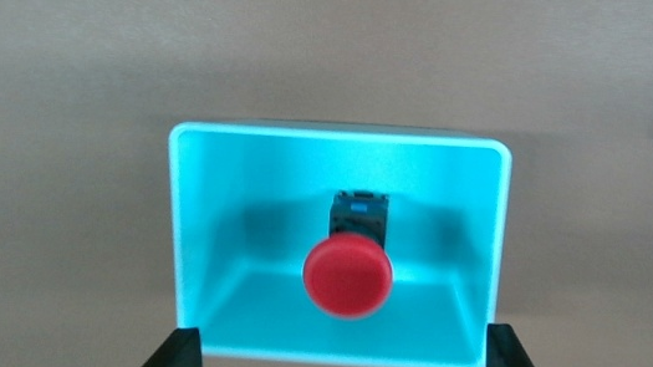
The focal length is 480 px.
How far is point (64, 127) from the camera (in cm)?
28.3
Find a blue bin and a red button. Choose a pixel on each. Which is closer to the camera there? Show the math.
Blue bin: pixel (255, 185), depth ≈ 28.5 cm
Red button: pixel (346, 268), depth ≈ 20.4 cm
Compare the depths: 20.4 < 28.5
Closer to the camera: red button
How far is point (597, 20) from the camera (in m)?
0.255
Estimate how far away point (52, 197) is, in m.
0.292
